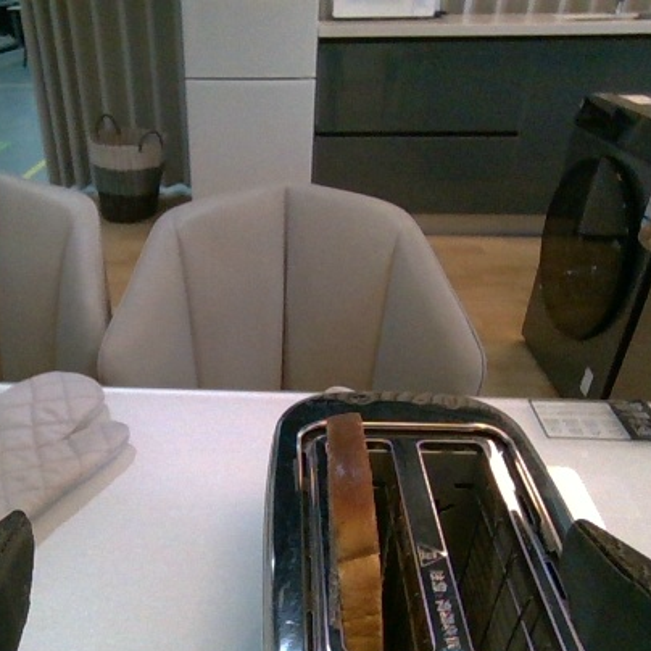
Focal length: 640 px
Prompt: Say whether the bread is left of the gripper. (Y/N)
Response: N

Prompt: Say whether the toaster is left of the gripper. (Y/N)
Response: N

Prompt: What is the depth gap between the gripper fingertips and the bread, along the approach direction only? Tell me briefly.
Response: Something like 148 millimetres.

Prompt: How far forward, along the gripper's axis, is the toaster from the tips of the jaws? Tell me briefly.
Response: Around 113 millimetres forward.

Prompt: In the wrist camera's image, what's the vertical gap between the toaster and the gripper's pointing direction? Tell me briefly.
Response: Move 170 millimetres down.

